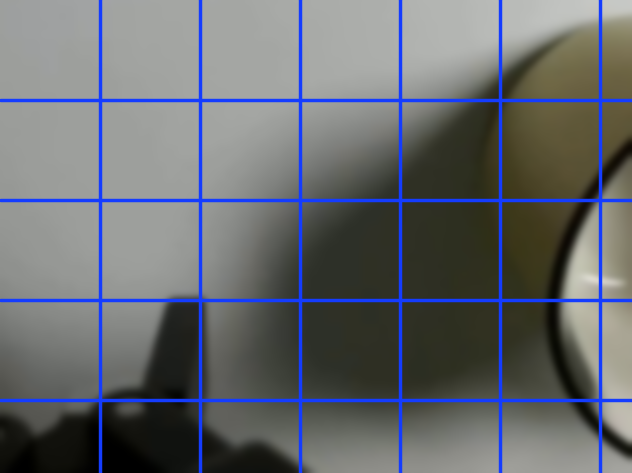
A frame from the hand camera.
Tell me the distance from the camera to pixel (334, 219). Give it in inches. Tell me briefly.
The range from the camera to pixel (334, 219) is 10.0 inches.
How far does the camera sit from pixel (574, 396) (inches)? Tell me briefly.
Pixel (574, 396) has a depth from the camera of 7.4 inches.
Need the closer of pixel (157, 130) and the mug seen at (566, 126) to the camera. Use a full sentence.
Pixel (157, 130) and the mug seen at (566, 126) differ in depth, and the closer of them is the mug seen at (566, 126).
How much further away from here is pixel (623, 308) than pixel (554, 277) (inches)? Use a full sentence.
The depth gap between pixel (554, 277) and the farther pixel (623, 308) is 3.1 inches.
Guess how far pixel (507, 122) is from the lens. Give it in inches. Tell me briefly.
The depth at pixel (507, 122) is 9.0 inches.
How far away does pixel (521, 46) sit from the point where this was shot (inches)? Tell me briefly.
The camera sees pixel (521, 46) at a depth of 9.2 inches.
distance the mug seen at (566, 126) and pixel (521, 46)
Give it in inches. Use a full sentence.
The estimated distance from pixel (521, 46) to the mug seen at (566, 126) is 2.2 inches.
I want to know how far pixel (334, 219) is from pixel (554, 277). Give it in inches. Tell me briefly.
Pixel (334, 219) and pixel (554, 277) are 3.7 inches apart.
